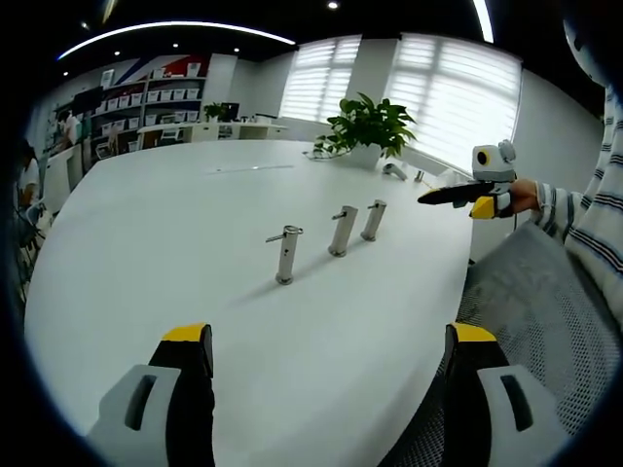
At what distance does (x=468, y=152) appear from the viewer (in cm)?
177.3

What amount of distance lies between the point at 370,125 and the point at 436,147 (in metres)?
1.75

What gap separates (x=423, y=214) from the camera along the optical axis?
1.753 feet

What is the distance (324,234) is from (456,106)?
255.3 centimetres

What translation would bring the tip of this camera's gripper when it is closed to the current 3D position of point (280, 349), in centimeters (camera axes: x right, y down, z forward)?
(-3.9, 3.2, 3.0)

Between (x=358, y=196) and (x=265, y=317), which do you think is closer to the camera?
(x=265, y=317)

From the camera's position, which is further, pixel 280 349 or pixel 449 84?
pixel 449 84

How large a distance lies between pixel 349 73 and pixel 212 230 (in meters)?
3.44

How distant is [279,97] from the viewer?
359.1cm

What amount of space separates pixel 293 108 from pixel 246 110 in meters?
1.88

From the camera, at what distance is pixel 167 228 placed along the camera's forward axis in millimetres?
233

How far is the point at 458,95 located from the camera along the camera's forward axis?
1.61 meters

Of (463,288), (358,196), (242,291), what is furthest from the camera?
(358,196)

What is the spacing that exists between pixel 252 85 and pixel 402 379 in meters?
6.06

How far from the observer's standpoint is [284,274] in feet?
0.67

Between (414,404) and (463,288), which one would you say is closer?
(414,404)

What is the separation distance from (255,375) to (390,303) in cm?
16.2

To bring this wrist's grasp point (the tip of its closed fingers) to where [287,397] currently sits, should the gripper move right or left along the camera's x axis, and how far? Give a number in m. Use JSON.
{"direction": "left", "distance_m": 0.030}

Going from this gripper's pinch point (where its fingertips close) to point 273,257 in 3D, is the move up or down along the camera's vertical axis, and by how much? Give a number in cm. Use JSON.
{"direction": "up", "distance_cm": 3.5}

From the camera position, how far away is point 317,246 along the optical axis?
283 millimetres

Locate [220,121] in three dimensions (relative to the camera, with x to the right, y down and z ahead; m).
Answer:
(-1.726, -1.920, 2.681)

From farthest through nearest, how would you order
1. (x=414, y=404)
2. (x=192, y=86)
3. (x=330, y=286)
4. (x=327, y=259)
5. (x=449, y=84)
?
(x=192, y=86) → (x=449, y=84) → (x=327, y=259) → (x=330, y=286) → (x=414, y=404)

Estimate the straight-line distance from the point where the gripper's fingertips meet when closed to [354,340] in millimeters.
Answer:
67

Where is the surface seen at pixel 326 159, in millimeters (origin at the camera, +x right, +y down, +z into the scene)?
(6, -358, 893)

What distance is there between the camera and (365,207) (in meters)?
0.46

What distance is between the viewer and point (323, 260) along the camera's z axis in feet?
0.86

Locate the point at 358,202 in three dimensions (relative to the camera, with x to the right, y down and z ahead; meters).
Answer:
(0.078, -0.082, 0.475)
